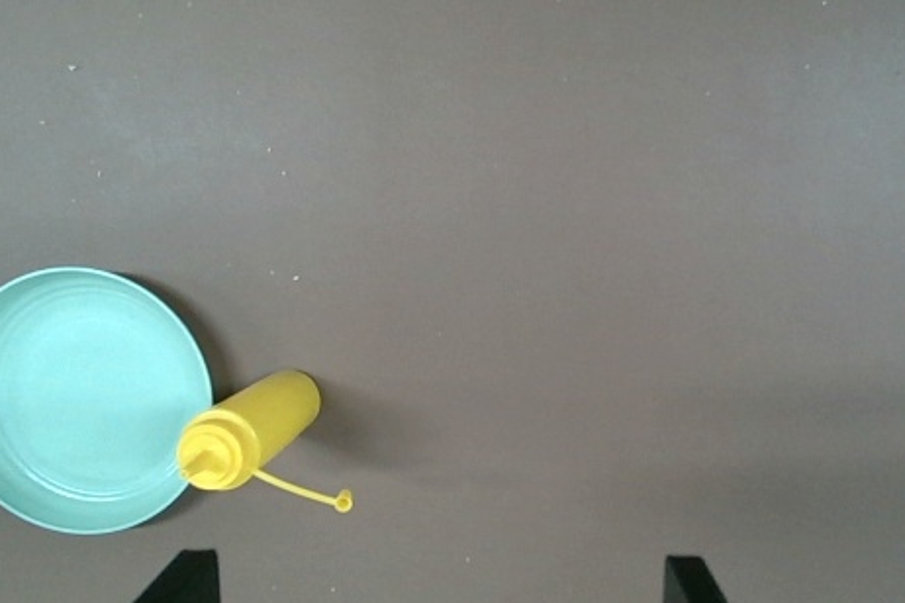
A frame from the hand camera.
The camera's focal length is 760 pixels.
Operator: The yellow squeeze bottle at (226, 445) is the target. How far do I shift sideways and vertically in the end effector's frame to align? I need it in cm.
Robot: left: 13.7 centimetres, then down: 5.1 centimetres
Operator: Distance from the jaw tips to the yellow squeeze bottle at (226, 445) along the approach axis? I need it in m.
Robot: ~0.251 metres
